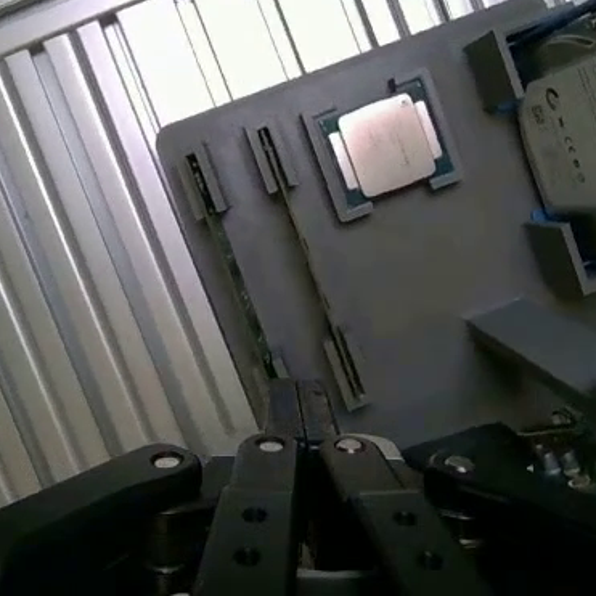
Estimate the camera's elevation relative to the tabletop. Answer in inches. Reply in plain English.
The camera is at 12.9 in.
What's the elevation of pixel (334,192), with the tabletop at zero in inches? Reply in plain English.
Its height is 0.8 in.
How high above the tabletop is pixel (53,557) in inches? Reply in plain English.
Its height is 9.6 in.
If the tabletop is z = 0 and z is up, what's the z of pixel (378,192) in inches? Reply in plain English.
It's 0.9 in up.
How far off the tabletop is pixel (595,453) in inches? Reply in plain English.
Its height is 2.9 in.
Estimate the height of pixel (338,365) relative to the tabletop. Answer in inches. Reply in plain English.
It's 0.7 in up.
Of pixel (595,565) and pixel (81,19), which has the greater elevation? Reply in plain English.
It's pixel (595,565).
